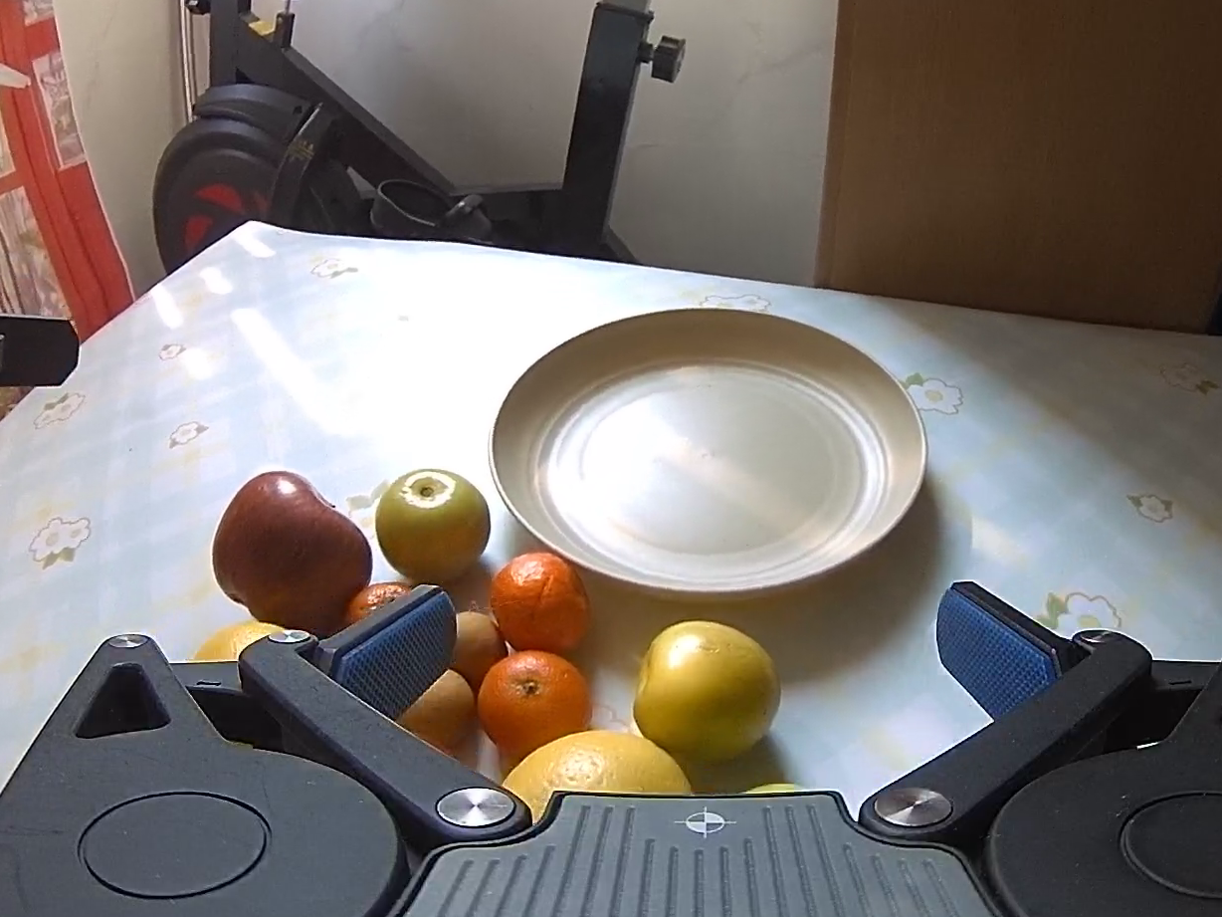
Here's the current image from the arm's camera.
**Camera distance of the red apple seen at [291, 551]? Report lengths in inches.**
Maybe 9.5 inches.

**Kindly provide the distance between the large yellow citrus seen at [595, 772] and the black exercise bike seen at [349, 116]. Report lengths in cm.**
roughly 93.3 centimetres

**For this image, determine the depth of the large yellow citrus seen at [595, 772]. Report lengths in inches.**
I'd say 7.3 inches.

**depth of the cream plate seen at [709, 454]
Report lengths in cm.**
About 35.0 centimetres from the camera.

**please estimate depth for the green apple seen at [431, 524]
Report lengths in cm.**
About 27.2 centimetres.

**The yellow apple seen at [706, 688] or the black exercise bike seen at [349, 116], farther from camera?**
The black exercise bike, I'd say.

